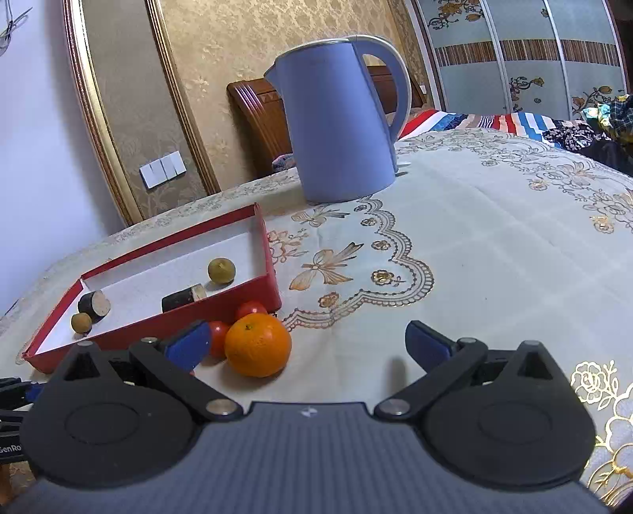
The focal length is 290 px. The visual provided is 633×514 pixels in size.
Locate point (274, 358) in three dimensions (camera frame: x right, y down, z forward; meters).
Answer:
(-0.020, 0.066, 0.170)

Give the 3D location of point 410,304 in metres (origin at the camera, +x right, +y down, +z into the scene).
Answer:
(0.073, 0.038, 0.198)

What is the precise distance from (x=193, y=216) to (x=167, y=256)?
0.200 m

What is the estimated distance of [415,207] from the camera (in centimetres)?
32.8

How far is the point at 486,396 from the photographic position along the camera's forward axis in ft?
0.174

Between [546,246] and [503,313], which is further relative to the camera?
[546,246]

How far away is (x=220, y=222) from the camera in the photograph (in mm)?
388

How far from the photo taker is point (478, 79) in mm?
2552

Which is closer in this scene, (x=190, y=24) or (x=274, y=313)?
(x=274, y=313)

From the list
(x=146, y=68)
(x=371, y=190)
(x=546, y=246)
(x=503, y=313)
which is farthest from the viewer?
(x=146, y=68)

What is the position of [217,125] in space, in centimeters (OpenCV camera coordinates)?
(-40.1, -54.9, 118.3)

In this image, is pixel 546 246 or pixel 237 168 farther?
pixel 237 168

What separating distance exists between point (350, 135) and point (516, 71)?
132.42 inches

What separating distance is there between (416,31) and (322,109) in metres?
3.130

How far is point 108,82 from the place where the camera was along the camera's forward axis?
780 mm

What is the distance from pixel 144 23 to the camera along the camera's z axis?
0.792 meters

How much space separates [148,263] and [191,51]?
3.725ft

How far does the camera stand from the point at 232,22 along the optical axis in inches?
43.64

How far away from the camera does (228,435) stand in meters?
0.047

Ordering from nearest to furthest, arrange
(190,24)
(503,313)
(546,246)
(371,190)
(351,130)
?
(503,313) < (546,246) < (351,130) < (371,190) < (190,24)

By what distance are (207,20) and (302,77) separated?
1.180 meters

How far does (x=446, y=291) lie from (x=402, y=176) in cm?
27.6

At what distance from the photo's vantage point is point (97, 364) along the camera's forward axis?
0.207 ft
